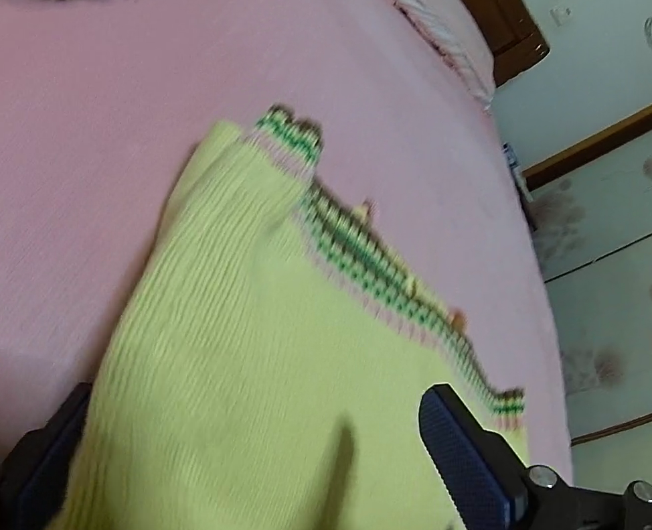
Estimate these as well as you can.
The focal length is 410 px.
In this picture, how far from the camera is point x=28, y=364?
approx. 8 centimetres
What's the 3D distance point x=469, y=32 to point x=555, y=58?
approx. 63 centimetres
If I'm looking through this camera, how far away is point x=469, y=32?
approx. 125 centimetres
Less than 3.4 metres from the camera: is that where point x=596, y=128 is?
yep
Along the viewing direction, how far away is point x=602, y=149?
approx. 176 centimetres
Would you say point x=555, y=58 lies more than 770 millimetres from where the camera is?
yep
